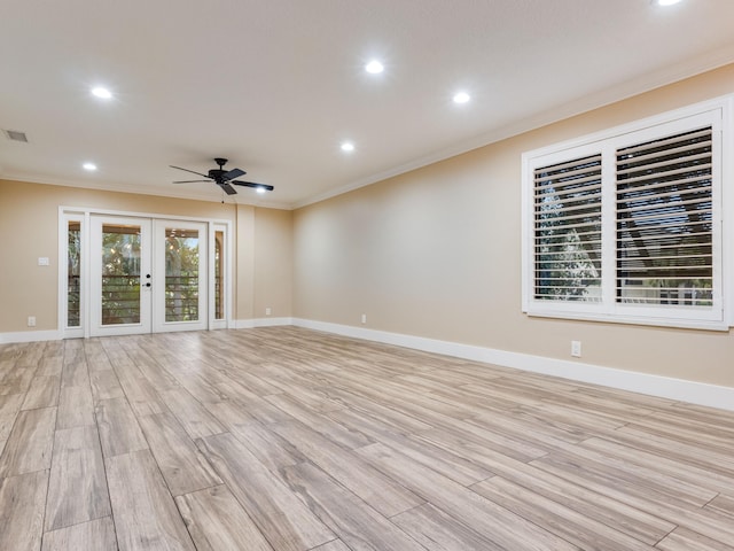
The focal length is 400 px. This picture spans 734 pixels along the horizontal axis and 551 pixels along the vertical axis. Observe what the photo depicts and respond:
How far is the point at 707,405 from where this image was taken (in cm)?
289

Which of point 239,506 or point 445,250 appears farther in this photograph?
point 445,250

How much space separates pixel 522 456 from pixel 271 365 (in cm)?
289

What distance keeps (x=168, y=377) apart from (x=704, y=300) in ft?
14.8

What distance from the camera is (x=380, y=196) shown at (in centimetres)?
609

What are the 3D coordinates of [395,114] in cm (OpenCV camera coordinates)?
(27, -157, 391)

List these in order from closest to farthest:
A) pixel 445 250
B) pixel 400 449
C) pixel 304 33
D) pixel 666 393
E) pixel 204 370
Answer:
pixel 400 449 → pixel 304 33 → pixel 666 393 → pixel 204 370 → pixel 445 250

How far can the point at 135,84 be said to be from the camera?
10.7 feet

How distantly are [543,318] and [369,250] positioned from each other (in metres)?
2.99

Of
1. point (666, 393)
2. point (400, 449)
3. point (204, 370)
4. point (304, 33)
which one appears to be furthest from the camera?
point (204, 370)

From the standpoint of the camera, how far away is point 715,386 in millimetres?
2883

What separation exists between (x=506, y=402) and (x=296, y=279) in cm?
582

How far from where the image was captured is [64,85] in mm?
3268

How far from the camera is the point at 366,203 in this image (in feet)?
20.9

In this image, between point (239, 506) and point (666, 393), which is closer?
point (239, 506)

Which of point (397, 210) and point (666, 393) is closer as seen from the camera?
point (666, 393)

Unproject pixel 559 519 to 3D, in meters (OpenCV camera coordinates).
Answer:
(0.73, 0.93, 1.52)

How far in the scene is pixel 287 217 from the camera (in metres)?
8.35

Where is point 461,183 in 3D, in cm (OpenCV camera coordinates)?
(114, -111, 480)

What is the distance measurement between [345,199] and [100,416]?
16.2 feet

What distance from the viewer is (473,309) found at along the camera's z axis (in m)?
4.64

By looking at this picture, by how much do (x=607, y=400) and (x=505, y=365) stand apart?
124 centimetres

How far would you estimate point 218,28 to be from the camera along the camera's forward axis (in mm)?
2547
